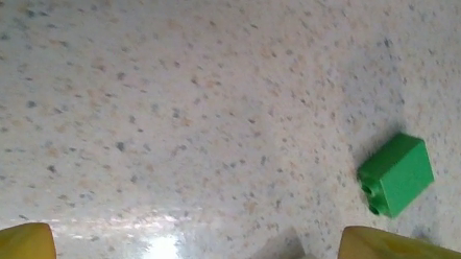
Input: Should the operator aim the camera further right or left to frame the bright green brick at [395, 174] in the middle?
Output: Right
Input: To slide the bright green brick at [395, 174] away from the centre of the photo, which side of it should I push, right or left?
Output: Left
